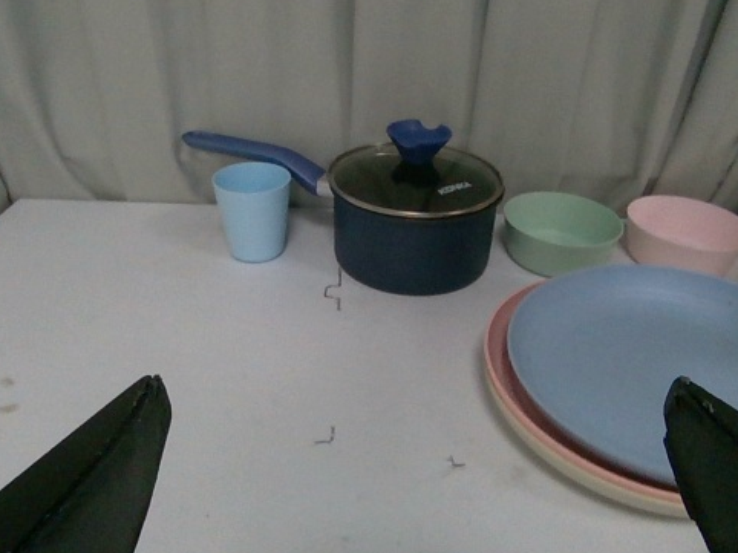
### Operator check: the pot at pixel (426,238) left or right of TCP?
Hmm, right.

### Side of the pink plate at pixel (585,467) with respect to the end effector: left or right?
Right, judging by the image.

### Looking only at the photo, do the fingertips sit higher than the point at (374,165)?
No.

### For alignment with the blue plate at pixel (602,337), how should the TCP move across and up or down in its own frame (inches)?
You'd move 7.9 inches right and 9.5 inches down.

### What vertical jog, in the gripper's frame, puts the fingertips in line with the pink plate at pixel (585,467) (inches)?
Move 8.8 inches down.

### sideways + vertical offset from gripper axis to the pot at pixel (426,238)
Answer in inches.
It's 2.4 inches right and 7.4 inches down in the gripper's frame.

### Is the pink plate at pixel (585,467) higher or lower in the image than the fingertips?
The pink plate at pixel (585,467) is lower in the image.

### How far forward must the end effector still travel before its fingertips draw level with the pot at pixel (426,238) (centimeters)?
39.6 centimeters or so.

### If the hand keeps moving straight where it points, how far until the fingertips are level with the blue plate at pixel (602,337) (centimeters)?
Around 32.2 centimeters forward.

